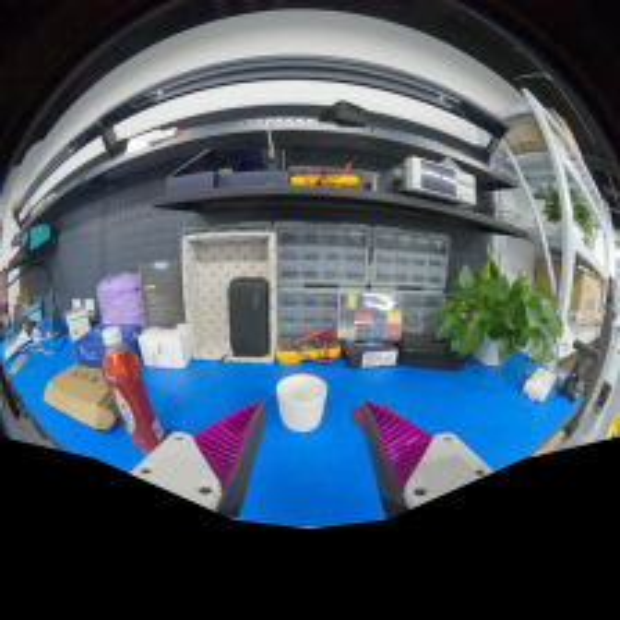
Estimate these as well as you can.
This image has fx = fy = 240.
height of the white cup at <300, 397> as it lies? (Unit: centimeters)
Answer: 8.6 cm
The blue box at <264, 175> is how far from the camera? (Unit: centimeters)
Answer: 57.0 cm
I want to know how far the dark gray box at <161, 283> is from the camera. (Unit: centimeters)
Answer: 60.4 cm
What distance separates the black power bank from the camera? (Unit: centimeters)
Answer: 59.8 cm
